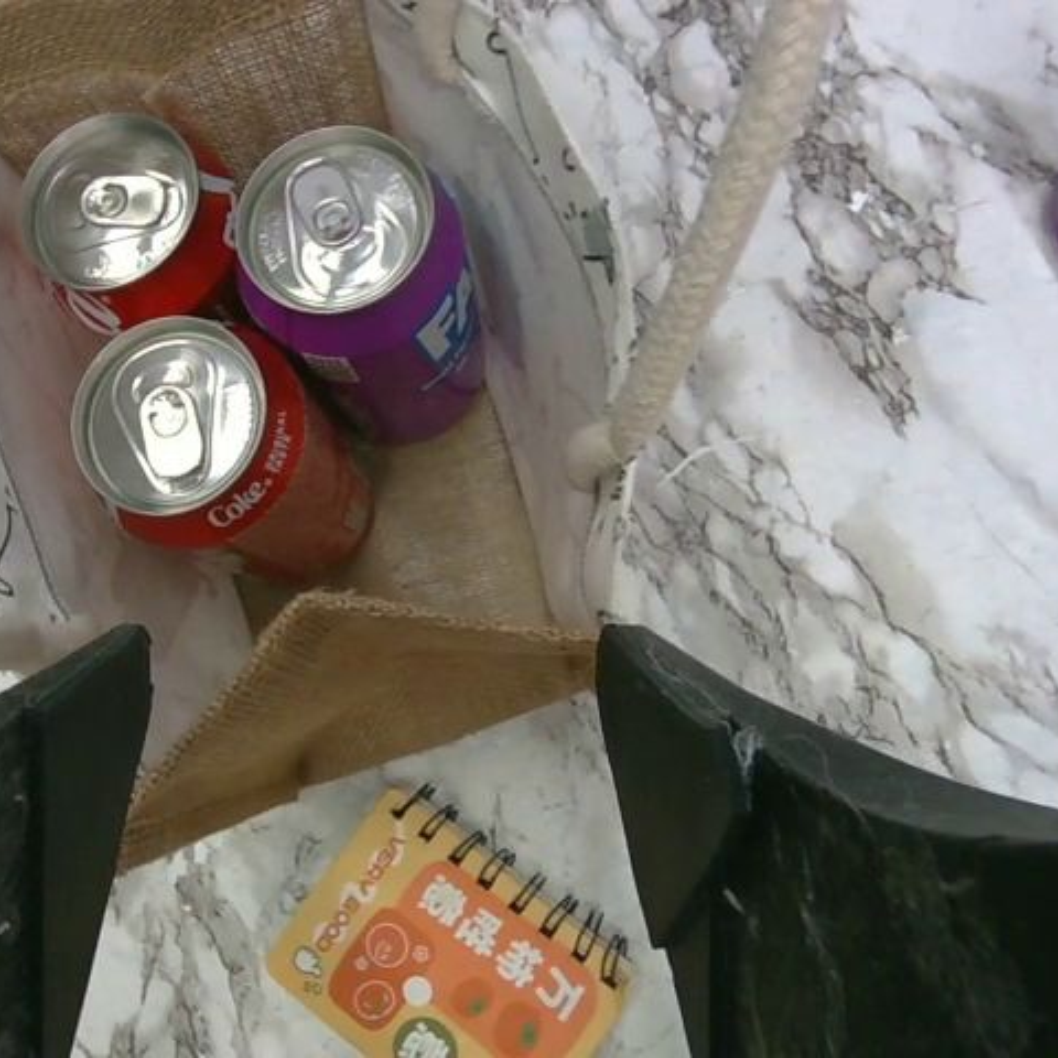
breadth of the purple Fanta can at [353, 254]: 5.8 cm.
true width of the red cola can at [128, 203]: 5.9 cm.
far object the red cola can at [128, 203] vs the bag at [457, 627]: The red cola can.
